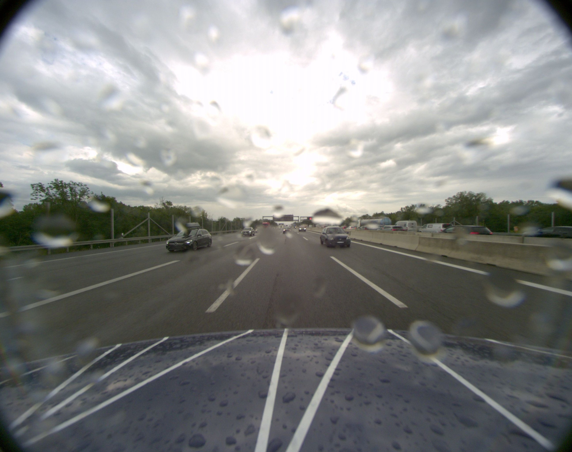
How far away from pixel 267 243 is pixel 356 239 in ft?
29.5

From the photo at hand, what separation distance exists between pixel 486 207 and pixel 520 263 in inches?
3718

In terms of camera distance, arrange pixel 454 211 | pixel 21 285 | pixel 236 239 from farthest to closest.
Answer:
pixel 454 211 > pixel 236 239 > pixel 21 285

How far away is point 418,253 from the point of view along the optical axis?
1050 centimetres

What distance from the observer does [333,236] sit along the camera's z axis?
648 inches

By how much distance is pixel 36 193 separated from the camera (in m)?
47.7

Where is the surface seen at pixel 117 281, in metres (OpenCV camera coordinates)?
(-5.59, 1.76, 6.64)

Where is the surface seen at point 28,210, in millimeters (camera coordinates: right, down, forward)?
(-19625, -1332, 15254)

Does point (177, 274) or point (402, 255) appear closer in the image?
point (177, 274)

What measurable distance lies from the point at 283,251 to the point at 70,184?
6904 cm

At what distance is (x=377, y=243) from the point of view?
50.4 feet

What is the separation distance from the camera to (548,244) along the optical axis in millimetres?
8749

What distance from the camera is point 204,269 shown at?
26.7 ft

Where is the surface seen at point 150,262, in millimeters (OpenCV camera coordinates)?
(-7001, 1730, 10270)

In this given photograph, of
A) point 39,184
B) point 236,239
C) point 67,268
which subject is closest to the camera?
point 67,268

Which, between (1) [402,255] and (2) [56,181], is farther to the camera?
(2) [56,181]

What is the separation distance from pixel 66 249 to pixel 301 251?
21193 millimetres

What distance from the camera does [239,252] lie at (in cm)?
1302

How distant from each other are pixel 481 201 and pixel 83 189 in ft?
425

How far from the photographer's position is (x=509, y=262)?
6.32 metres

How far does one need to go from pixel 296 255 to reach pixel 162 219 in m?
77.0

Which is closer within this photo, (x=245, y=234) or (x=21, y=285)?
(x=21, y=285)

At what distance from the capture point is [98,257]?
13.1 metres
